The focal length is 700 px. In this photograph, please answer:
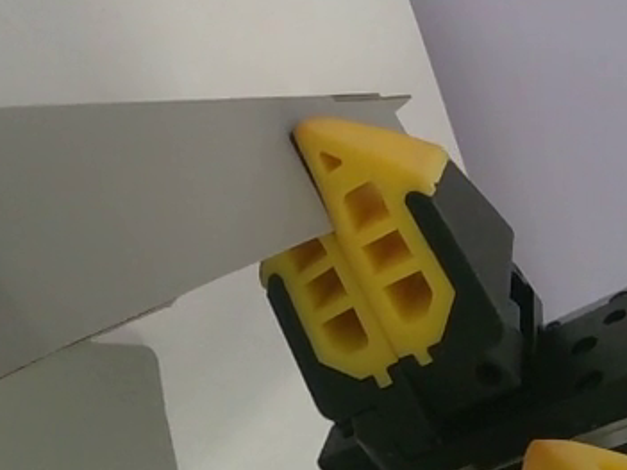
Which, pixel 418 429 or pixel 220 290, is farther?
pixel 220 290

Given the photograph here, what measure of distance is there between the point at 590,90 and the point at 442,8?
0.507 feet

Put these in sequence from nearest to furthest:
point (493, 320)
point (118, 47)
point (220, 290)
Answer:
point (493, 320) → point (118, 47) → point (220, 290)

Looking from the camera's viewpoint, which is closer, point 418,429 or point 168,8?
point 418,429

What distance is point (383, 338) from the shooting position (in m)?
0.152

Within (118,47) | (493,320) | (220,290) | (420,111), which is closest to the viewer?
(493,320)

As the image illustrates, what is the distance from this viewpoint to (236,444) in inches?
14.28

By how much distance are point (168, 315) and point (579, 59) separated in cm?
47.7

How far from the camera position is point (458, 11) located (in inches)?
26.88

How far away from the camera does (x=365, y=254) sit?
0.150 meters

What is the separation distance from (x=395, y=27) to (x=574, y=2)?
154mm

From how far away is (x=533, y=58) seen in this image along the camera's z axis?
0.666 metres

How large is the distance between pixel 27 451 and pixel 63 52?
0.174 m

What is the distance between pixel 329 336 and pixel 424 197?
3.7cm

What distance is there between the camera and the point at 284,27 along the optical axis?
47.7 centimetres

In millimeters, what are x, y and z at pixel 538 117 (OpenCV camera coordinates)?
(208, -110, 683)

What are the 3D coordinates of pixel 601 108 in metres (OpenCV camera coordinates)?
(0.253, -0.113, 0.656)

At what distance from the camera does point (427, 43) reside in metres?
0.706

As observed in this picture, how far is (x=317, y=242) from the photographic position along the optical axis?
15.6 cm

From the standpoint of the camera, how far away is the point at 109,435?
29.5cm

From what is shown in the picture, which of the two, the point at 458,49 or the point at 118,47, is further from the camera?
the point at 458,49

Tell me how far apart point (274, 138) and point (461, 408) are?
70 millimetres

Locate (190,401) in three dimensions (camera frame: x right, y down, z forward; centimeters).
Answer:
(-6.1, 8.1, 33.9)
